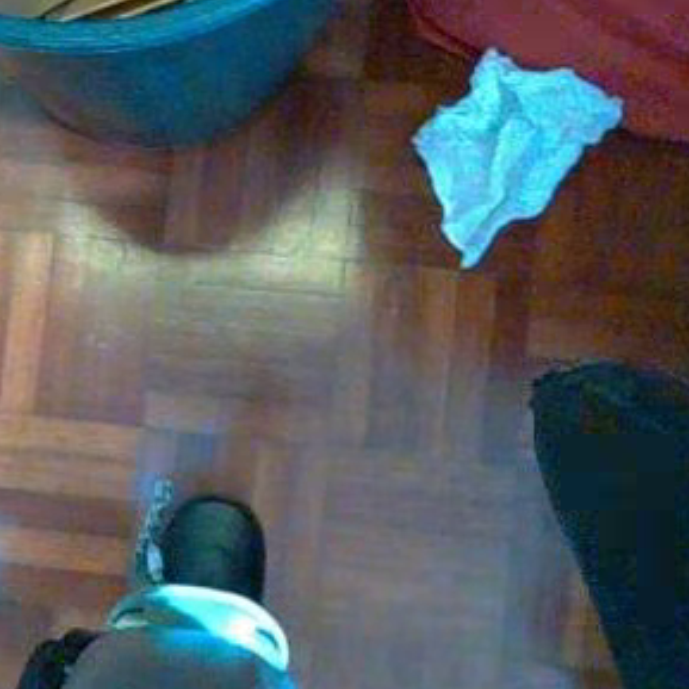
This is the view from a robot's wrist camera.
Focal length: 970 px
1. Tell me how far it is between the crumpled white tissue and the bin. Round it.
11 in.
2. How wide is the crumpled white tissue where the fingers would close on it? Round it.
4 in.
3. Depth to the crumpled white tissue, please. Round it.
24 in.
